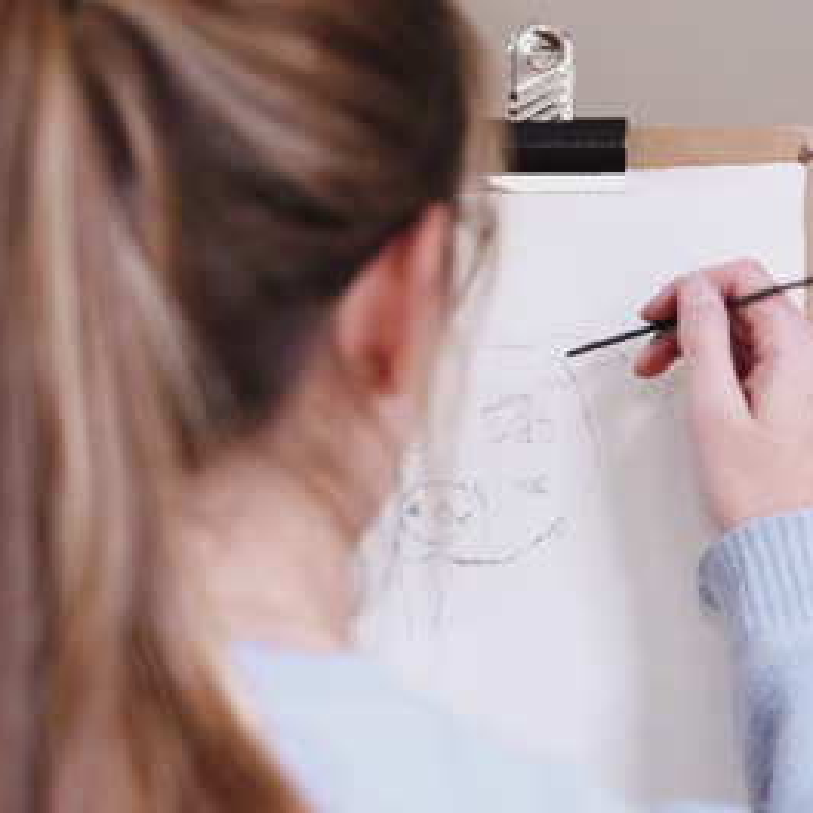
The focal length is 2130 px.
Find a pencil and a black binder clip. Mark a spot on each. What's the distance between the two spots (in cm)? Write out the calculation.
Pencil: at (728, 306), depth ≈ 107.3 cm
Black binder clip: at (555, 124), depth ≈ 110.9 cm
Offset in the image plane ≈ 12.8 cm
Depth offset = 110.9 − 107.3 = 3.6 cm
Straight-line distance = √(offset in the image plane² + depth offset²) = √(12.8² + 3.6²) = 13.3 cm
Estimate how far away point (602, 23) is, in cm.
142.8
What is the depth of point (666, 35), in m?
1.404
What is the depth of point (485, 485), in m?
1.120
